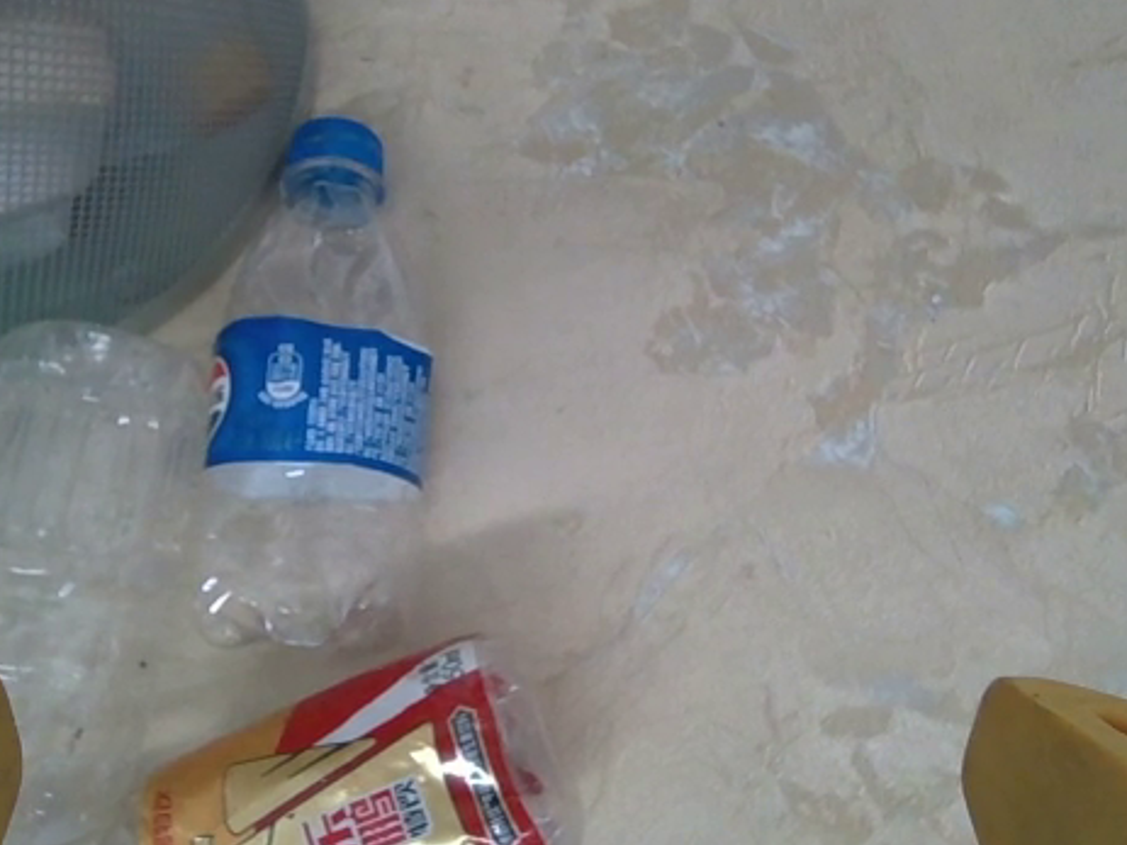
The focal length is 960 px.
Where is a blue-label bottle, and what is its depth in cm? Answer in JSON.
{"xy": [312, 444], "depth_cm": 25.1}
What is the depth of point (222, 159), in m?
0.27
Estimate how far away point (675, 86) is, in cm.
32.2
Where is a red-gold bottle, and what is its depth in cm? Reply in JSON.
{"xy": [332, 824], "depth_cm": 21.5}
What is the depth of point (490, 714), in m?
0.22
